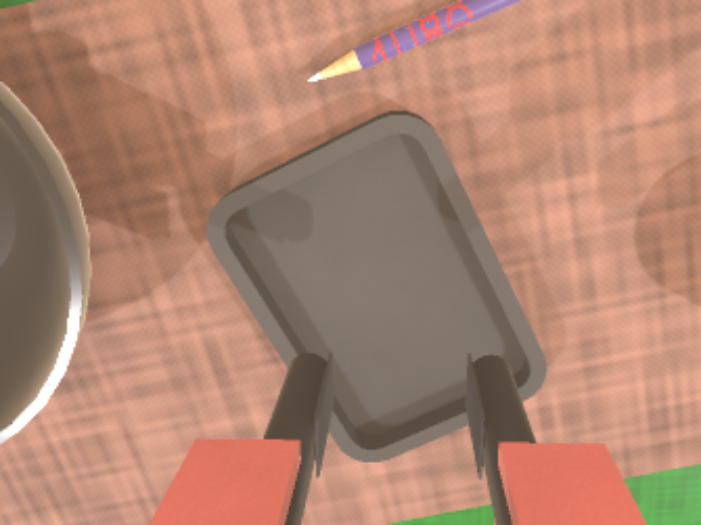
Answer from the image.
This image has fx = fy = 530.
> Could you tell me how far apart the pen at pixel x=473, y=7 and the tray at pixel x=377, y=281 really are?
The pen at pixel x=473, y=7 and the tray at pixel x=377, y=281 sit about 100mm from each other.
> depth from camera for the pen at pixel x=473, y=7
Seen from the camera, the pen at pixel x=473, y=7 lies at a depth of 151mm.
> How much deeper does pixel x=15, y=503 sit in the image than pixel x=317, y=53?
Behind pixel x=317, y=53, at a greater camera distance, sits pixel x=15, y=503, by 84mm.
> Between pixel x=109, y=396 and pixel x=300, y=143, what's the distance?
Taking depth into account, pixel x=109, y=396 and pixel x=300, y=143 are 128mm apart.
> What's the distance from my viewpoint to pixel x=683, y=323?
From where the picture was taken, pixel x=683, y=323 is about 199mm away.
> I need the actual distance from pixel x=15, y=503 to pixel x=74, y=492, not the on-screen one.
The actual distance between pixel x=15, y=503 and pixel x=74, y=492 is close to 25mm.
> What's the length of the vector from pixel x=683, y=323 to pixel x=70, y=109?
As the crow flies, pixel x=683, y=323 to pixel x=70, y=109 is 237mm.
